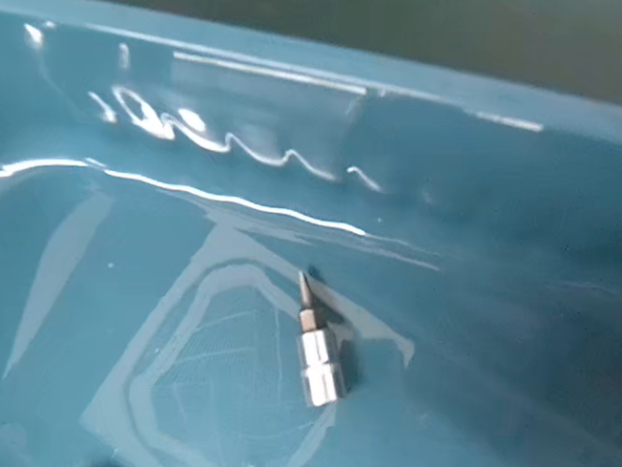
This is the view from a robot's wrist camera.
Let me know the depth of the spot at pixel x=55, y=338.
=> 185 millimeters.
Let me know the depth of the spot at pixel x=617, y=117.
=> 117 millimeters.
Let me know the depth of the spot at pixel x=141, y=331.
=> 184 millimeters.
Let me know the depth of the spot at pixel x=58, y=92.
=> 162 millimeters.
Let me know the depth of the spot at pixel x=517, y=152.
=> 128 millimeters.
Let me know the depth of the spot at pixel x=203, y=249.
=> 188 millimeters.
